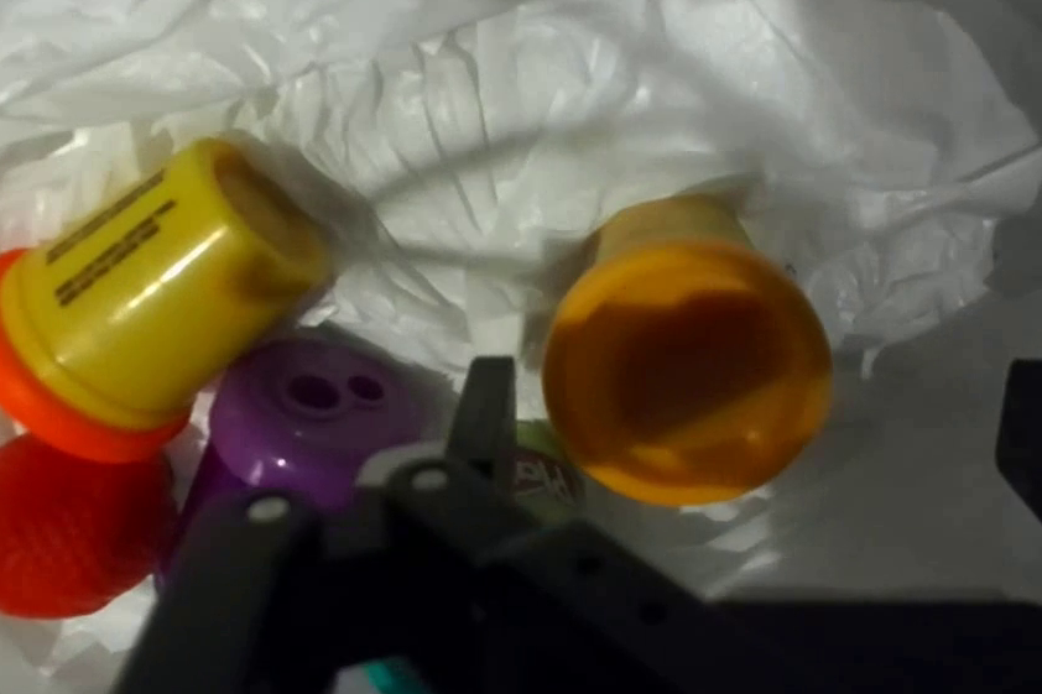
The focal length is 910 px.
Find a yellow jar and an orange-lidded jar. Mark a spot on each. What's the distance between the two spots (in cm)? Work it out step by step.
Yellow jar: at (154, 285), depth ~ 17.1 cm
Orange-lidded jar: at (686, 371), depth ~ 16.1 cm
Difference in the image plane ~ 10.0 cm
Depth difference = 17.1 - 16.1 = 1.0 cm
Total distance = sqrt(difference in the image plane**2 + depth difference**2) = sqrt(10.0**2 + 1.0**2) = 10.0 cm
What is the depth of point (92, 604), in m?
0.206
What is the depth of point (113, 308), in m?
0.171
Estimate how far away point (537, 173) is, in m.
0.196
